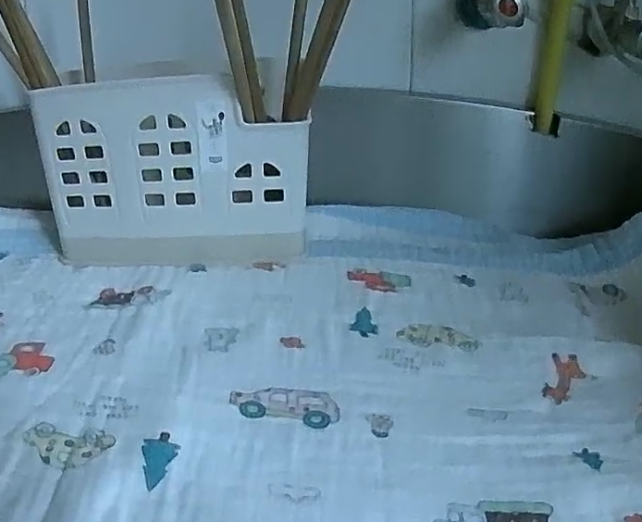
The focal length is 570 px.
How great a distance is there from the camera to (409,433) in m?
0.266

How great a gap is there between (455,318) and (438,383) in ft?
0.236

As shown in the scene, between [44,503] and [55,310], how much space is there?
0.172 m

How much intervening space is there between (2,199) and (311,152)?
291 millimetres

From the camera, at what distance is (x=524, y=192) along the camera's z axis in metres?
0.502

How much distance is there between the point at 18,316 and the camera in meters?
0.345

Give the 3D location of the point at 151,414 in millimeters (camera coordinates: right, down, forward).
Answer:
(-84, 75, 265)

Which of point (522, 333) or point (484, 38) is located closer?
point (522, 333)

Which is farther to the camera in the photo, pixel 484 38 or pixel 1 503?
pixel 484 38

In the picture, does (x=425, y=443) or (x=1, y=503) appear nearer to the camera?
(x=1, y=503)

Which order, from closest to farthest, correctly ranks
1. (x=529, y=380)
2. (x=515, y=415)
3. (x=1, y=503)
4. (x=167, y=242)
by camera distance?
(x=1, y=503) < (x=515, y=415) < (x=529, y=380) < (x=167, y=242)

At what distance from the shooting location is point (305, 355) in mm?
318

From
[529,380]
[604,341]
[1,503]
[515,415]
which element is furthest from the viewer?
[604,341]

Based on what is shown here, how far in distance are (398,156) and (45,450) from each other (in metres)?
0.368

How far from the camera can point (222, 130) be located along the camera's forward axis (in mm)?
371

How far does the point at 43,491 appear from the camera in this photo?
214 millimetres

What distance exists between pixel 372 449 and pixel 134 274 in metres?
0.228

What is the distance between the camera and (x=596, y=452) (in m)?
0.260

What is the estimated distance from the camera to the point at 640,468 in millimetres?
251

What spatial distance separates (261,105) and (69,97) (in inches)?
5.02

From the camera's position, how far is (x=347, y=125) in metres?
0.482

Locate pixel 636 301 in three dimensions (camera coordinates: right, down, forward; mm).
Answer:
(254, 17, 406)

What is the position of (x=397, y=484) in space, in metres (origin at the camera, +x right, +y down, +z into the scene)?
(0.036, 0.096, 0.236)
